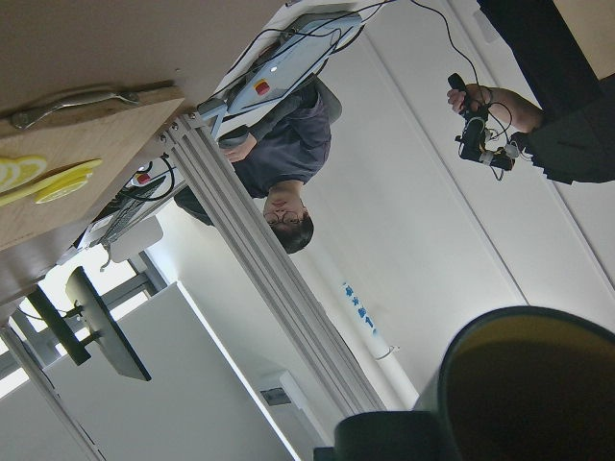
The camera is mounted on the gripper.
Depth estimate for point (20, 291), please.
About 1.05 meters.

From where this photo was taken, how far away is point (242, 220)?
Approximately 0.57 meters.

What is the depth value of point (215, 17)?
0.39 meters.

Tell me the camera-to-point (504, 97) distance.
1.35 meters from the camera.

